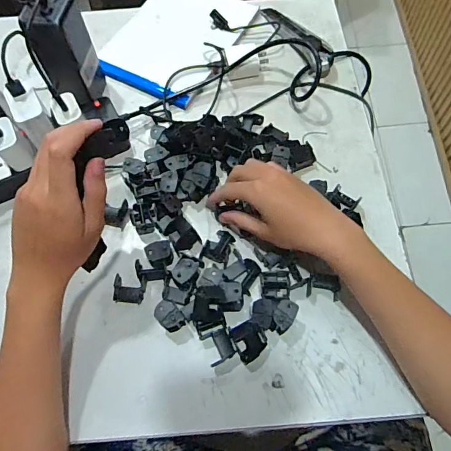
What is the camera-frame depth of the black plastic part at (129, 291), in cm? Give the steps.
Opposite edges: (113, 285), (145, 291)
Actual size across the line of sight ≈ 3.4 cm
Apparent size = √((145 − 113)² + (291 − 285)²) = 33 px
Focal length ≈ 400 px
Depth = focal length × actual size ÷ apparent size = 400 × 3.4 ÷ 33 = 41.2 cm
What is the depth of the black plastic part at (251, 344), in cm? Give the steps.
Opposite edges: (239, 324), (256, 358)
Actual size across the line of sight ≈ 3.8 cm
Apparent size = √((256 − 239)² + (358 − 324)²) = 38 px
Depth = focal length × actual size ÷ apparent size = 400 × 3.8 ÷ 38 = 40.0 cm
